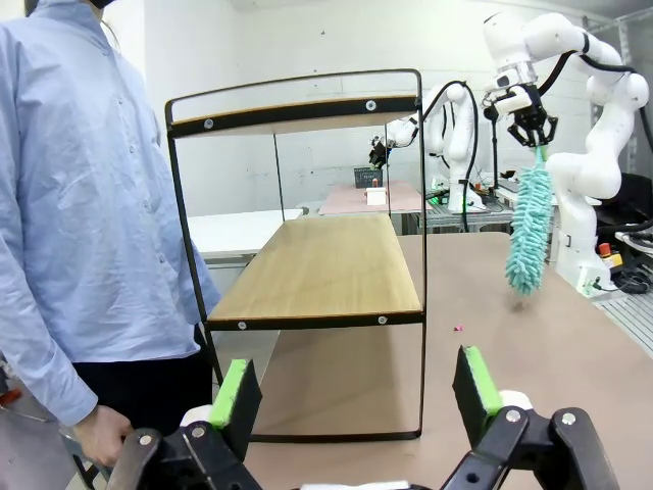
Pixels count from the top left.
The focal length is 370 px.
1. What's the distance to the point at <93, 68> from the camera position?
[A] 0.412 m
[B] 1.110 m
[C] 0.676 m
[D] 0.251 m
A
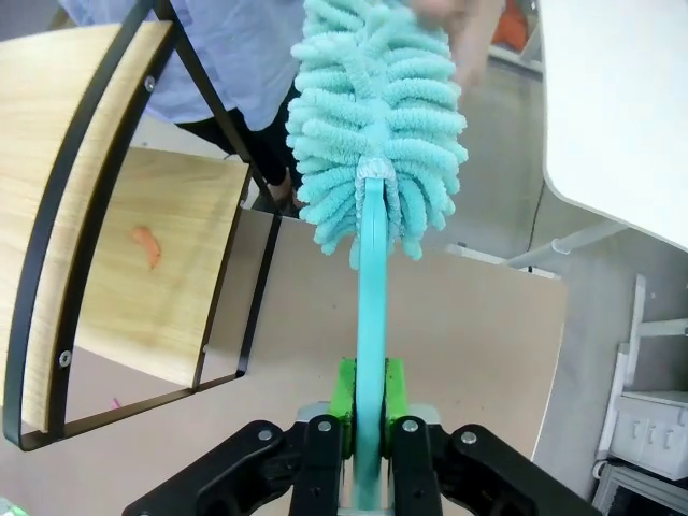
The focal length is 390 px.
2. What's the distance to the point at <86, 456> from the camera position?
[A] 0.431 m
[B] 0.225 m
A
